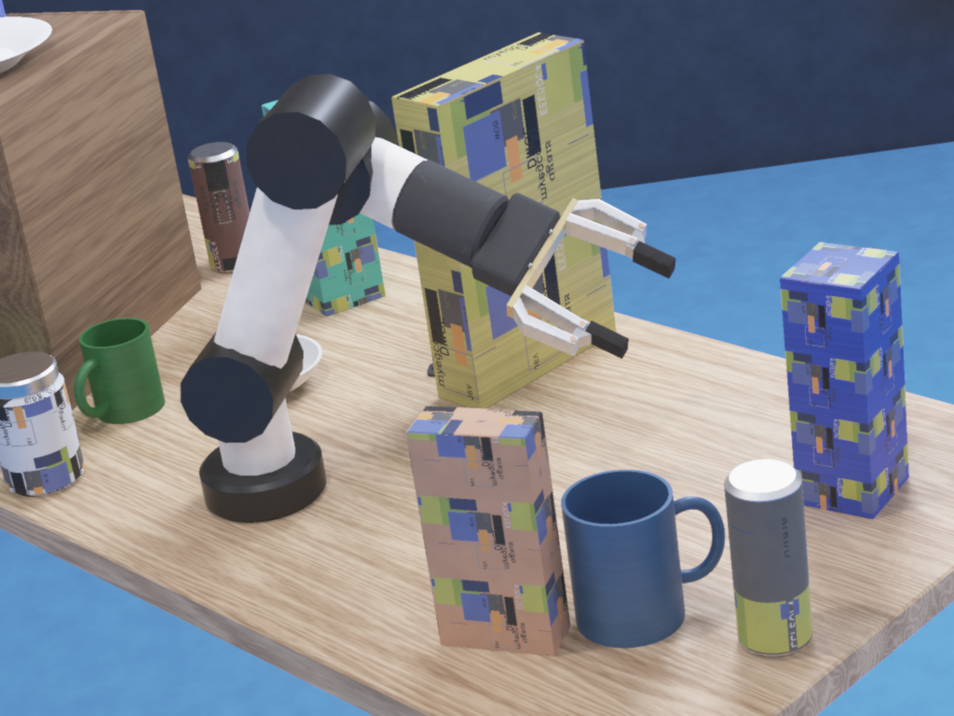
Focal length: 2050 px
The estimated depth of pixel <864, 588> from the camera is 1.50 meters.
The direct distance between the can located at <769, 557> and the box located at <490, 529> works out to 0.20 meters.
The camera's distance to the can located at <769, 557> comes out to 1.40 meters.
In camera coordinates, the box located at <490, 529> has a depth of 1.44 meters.
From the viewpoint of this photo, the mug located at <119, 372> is 1.89 meters away.
